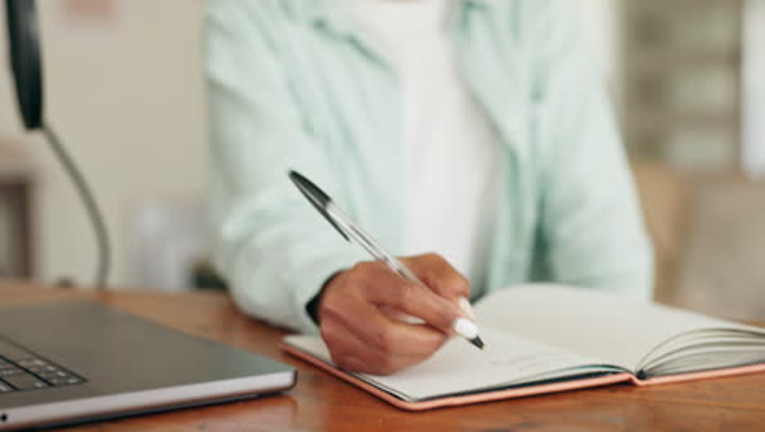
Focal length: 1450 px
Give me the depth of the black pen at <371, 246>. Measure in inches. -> 31.0 inches.
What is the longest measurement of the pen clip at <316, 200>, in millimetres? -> 50 millimetres.
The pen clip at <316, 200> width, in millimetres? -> 10 millimetres.
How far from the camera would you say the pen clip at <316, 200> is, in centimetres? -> 79.6 centimetres.
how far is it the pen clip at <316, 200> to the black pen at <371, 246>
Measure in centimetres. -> 4.1 centimetres.
